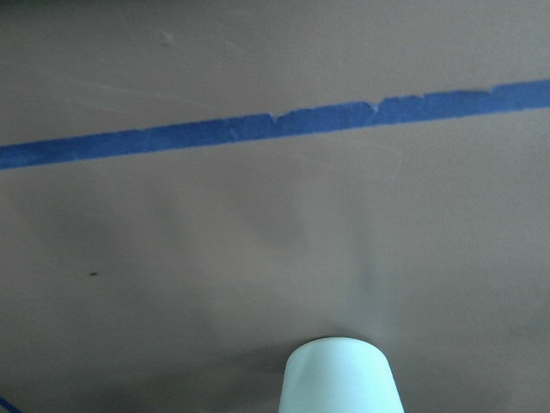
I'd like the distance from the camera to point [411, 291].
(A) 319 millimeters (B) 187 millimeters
(B)
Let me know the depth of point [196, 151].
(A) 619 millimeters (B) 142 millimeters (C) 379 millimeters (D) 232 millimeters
(B)
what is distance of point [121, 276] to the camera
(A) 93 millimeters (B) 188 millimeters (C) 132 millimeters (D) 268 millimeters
(B)
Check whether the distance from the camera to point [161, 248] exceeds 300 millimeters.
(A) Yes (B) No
(B)
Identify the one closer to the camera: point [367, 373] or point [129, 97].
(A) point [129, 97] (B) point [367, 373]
(A)
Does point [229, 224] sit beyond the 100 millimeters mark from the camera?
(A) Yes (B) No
(A)
